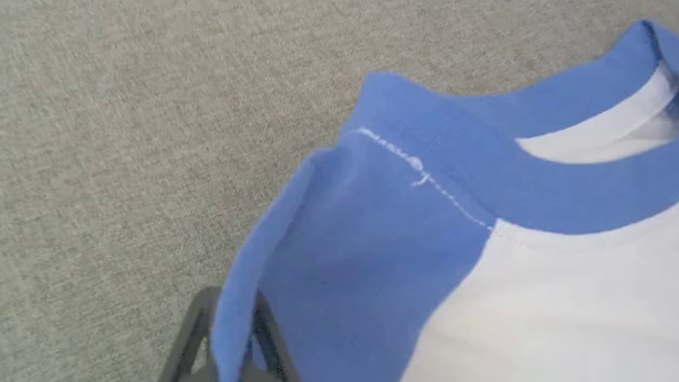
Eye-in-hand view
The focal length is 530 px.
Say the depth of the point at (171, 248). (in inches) ~5.3 in
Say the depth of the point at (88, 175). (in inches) ~5.5 in
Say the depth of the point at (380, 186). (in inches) ~5.5 in
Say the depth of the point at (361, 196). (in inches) ~5.4 in
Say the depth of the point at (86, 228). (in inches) ~5.2 in
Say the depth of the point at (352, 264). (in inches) ~5.2 in
